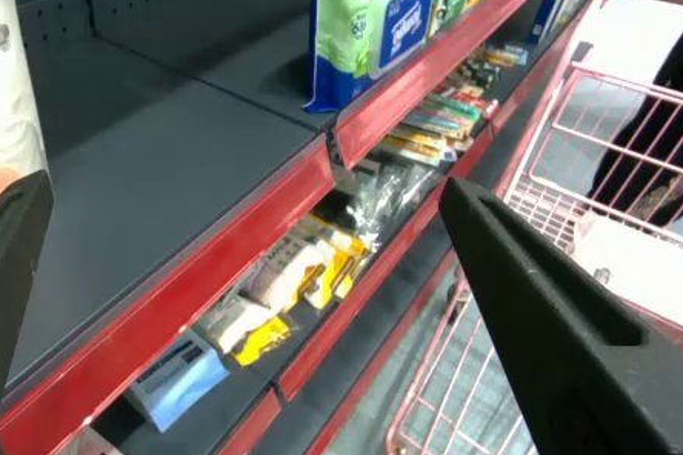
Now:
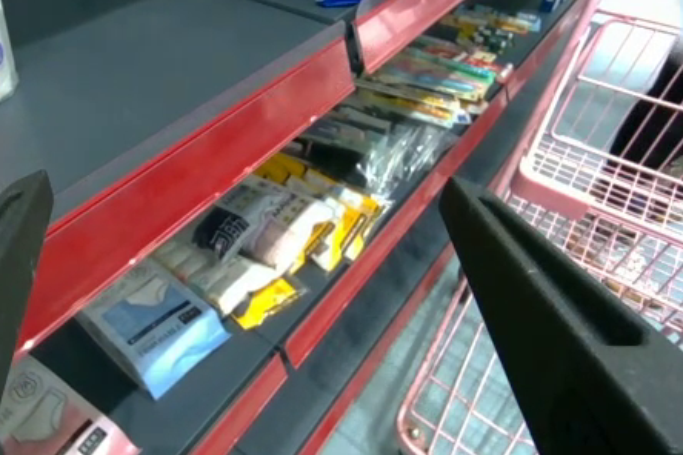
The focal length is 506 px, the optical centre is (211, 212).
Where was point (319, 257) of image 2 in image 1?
[311, 296]
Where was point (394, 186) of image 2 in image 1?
[381, 228]
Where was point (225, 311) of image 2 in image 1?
[225, 349]
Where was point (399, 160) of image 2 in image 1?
[387, 201]
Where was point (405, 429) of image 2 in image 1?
[393, 449]
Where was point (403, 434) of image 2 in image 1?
[392, 453]
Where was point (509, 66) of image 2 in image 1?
[495, 102]
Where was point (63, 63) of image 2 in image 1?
[91, 178]
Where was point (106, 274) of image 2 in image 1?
[132, 372]
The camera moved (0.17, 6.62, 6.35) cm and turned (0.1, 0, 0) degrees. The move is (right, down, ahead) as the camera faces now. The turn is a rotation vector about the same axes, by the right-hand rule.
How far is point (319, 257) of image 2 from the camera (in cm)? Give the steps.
Match in image 1: (311, 296)
Lens distortion: small
With the camera's turn undone = (311, 296) rotated by (-0.1, 0, 0) degrees = (311, 297)
Shift in y = 297 - 257 = 40 px
Pixels from centre = 297 - 212 = 85 px
Depth = (focal length * move down - pixels from centre * move ahead) / shift = (506 * 6.62 - 85 * 6.35) / 40 = (3349.72 - 539.75) / 40 = 2809.97 / 40 = 70.2 cm
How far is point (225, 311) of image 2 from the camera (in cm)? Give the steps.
Match in image 1: (225, 349)
Lens distortion: small
With the camera's turn undone = (225, 349) rotated by (-0.1, 0, 0) degrees = (225, 350)
Shift in y = 350 - 311 = 39 px
Pixels from centre = 350 - 212 = 138 px
Depth = (focal length * move down - pixels from centre * move ahead) / shift = (506 * 6.62 - 138 * 6.35) / 39 = (3349.72 - 876.3) / 39 = 2473.42 / 39 = 63.4 cm
